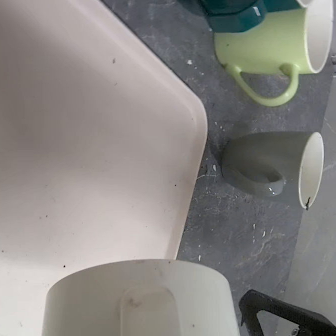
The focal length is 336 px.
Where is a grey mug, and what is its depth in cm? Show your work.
Pixel: (269, 161)
Edges: (224, 149), (321, 173)
Size in pixels = √((321 - 224)² + (173 - 149)²) = 100 px
Actual size ≈ 12.0 cm
Distance from the camera = focal length · actual size / size in pixels = 336 · 12.0 / 100 = 40.3 cm
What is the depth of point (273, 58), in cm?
33.2
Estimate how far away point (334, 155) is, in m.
0.758
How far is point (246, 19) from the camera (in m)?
0.244
